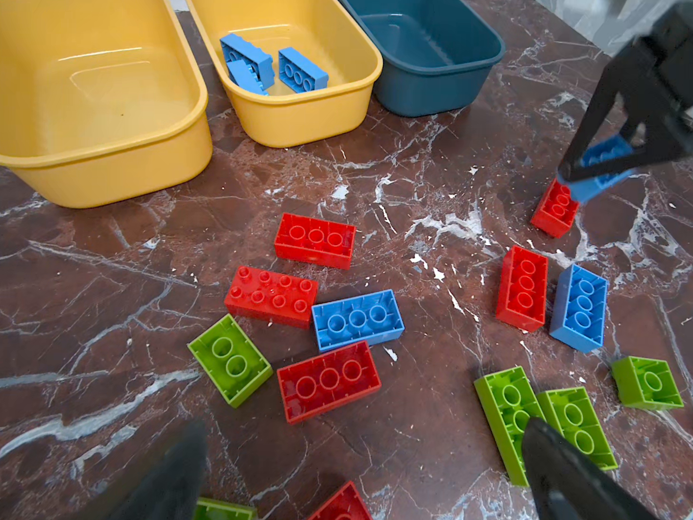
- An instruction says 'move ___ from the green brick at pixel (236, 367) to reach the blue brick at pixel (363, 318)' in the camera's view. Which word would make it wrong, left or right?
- left
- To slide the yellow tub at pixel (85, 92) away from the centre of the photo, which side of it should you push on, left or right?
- right
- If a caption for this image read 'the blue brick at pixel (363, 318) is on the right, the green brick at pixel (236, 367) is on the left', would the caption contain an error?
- no
